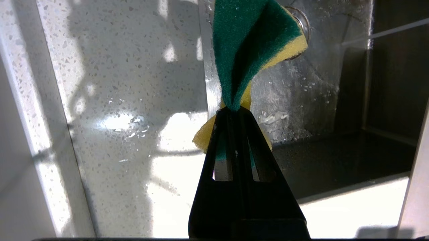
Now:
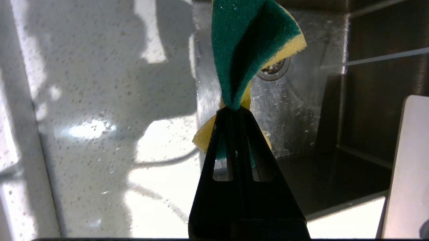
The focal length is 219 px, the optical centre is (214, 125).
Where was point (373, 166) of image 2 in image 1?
[403, 146]
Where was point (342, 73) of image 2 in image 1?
[367, 47]
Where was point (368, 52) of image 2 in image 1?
[398, 22]
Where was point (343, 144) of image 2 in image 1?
[369, 125]
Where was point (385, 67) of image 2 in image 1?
[417, 37]
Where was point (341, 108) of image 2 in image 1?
[366, 87]
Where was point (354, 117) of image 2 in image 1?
[381, 95]
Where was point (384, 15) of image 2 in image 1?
out of view
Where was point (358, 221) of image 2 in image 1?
[382, 200]
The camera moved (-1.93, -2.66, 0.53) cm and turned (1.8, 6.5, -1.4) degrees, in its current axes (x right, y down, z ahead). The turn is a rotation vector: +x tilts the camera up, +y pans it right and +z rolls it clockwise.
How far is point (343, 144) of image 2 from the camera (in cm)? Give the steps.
Same point in image 1: (369, 125)
Lens distortion: small
Corrected for the turn = (369, 125) rotated by (-1.8, -6.5, 1.4) degrees = (334, 135)
Parallax in x = 334 - 343 = -9 px, too small to triangulate
Depth by eye: about 62.5 cm
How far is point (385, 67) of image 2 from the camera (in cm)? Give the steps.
Same point in image 1: (417, 37)
Lens distortion: small
Corrected for the turn = (417, 37) rotated by (-1.8, -6.5, 1.4) degrees = (375, 57)
Parallax in x = 375 - 385 = -10 px
Pixels from centre = 375 - 214 = 161 px
Depth = (focal length * move right - pixels from centre * move ahead) / parallax = (219 * (-1.93) - 161 * 0.53) / (-10) = (-422.67 - 85.33) / (-10) = -508 / (-10) = 50.8 cm
